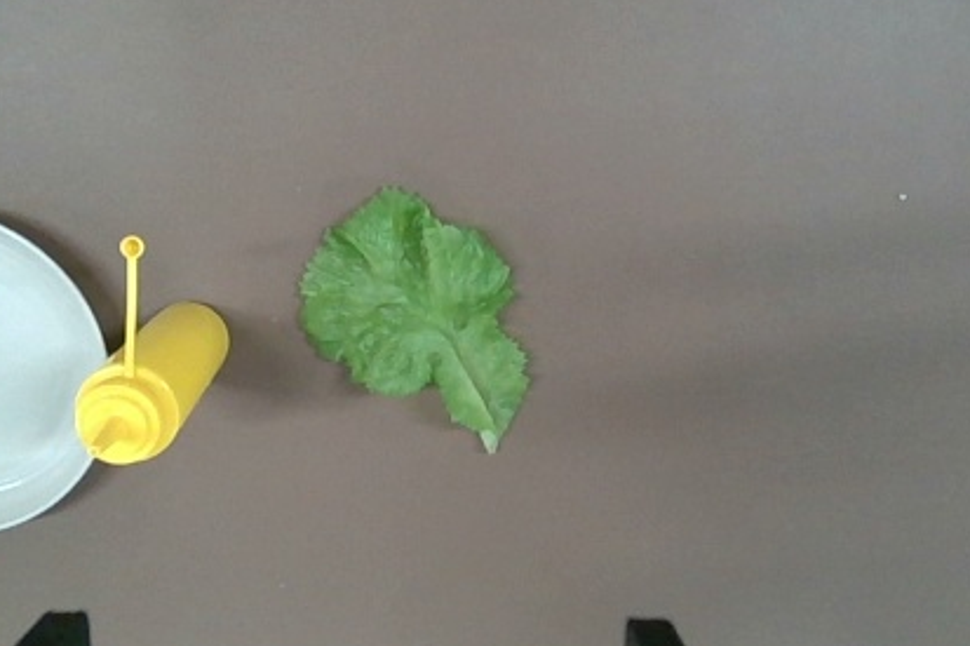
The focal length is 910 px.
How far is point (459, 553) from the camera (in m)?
0.585
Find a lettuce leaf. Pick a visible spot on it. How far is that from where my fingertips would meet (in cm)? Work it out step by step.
Where the fingertips would meet: pixel (366, 640), depth ≈ 16.4 cm
Lettuce leaf: pixel (407, 292), depth ≈ 53.6 cm
Ahead = object depth − fingertip depth = 53.6 − 16.4 = 37.2 cm
Right of the fingertips ≈ 0.0 cm
Down from the fingertips ≈ -7.0 cm
Distance = √(ahead² + right² + down²) = √(37.2² + 0.0² + (-7.0)²) = 37.9 cm
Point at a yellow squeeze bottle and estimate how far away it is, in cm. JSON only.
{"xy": [135, 400], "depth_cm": 40.0}
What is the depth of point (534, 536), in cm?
58.5
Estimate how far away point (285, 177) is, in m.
0.528
